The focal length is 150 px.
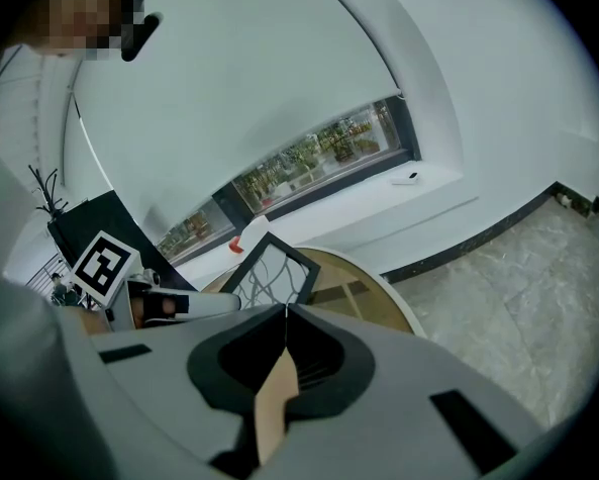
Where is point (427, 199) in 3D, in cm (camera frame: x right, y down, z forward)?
(38.4, -11.5, 37.4)

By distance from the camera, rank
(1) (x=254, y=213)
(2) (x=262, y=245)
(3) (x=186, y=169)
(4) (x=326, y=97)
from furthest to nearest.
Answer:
(1) (x=254, y=213) → (3) (x=186, y=169) → (4) (x=326, y=97) → (2) (x=262, y=245)

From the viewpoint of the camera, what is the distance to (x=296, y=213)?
2.336ft

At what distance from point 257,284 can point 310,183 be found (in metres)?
0.74

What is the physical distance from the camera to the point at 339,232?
1.518 feet

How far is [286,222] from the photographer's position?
0.69 meters

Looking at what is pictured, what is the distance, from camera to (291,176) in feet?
2.73

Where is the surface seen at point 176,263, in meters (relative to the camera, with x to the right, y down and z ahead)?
(-1.111, 0.225, 1.140)

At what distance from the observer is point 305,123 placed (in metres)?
0.45

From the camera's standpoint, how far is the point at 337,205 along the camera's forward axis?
22.44 inches

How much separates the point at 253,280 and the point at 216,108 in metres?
0.65

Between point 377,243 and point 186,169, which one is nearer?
point 377,243

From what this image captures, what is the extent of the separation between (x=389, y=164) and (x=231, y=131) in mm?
670

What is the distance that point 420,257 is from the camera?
51.4 cm

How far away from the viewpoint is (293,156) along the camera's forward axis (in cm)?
76.5

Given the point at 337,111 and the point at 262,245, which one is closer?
the point at 262,245

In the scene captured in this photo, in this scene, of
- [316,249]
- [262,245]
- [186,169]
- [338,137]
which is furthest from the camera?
[338,137]

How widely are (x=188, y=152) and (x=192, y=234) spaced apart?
0.83 metres

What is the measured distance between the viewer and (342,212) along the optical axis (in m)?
0.51

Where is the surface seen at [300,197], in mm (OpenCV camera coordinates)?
(6, -204, 715)

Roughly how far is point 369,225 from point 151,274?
0.50 m

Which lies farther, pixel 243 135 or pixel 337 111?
pixel 243 135

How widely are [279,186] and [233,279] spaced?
777mm
